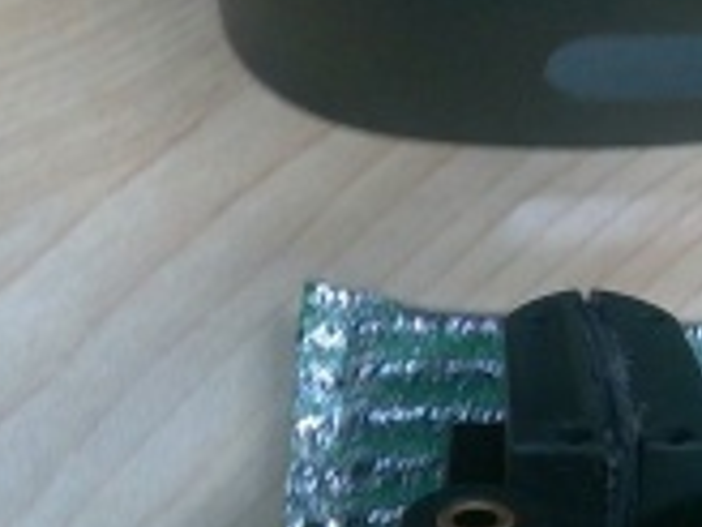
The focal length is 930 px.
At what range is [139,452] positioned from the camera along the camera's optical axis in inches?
4.97

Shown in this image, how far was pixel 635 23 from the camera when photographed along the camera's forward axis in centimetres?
11.5

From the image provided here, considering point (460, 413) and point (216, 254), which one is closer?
point (460, 413)

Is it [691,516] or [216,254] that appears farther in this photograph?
[216,254]

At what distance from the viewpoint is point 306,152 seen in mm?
145

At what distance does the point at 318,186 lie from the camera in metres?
0.142

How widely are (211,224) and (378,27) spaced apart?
3.8 centimetres

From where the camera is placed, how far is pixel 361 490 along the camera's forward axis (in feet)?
0.399

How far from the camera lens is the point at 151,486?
12.4 cm

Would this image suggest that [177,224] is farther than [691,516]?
Yes

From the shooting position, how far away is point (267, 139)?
0.146m

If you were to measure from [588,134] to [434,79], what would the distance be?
0.088ft

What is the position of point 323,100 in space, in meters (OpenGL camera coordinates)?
(-0.003, 0.024, -0.143)

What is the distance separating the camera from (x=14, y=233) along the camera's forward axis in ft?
0.462

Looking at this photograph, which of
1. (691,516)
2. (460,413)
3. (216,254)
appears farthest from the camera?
(216,254)

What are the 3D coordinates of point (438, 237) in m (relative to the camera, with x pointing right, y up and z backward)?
(0.013, 0.004, -0.138)

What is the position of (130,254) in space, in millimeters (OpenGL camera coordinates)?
(-30, 1, -139)

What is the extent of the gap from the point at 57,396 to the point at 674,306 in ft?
0.285

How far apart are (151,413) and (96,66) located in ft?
0.186

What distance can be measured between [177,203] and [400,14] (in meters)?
0.045

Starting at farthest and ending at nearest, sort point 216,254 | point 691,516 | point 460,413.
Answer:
point 216,254 → point 460,413 → point 691,516

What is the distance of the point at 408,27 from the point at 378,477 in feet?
0.190

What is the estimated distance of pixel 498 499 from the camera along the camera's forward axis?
0.247 ft
